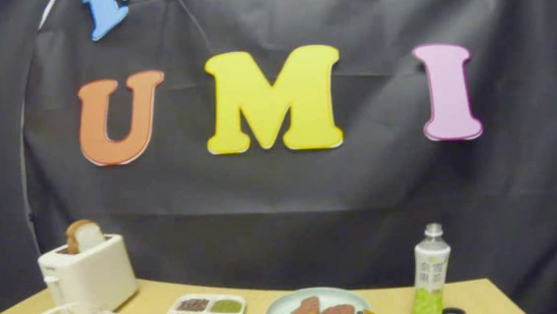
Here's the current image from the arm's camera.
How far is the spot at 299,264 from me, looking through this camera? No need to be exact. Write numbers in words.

seventy-four centimetres

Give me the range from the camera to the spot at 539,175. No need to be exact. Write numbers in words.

sixty-four centimetres

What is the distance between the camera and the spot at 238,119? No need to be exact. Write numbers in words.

seventy-nine centimetres

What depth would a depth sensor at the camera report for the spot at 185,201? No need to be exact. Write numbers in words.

eighty centimetres

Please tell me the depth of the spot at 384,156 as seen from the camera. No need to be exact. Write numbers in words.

seventy-two centimetres

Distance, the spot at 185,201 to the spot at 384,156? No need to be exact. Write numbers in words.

fifty-two centimetres

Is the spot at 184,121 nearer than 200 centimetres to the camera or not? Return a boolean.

true

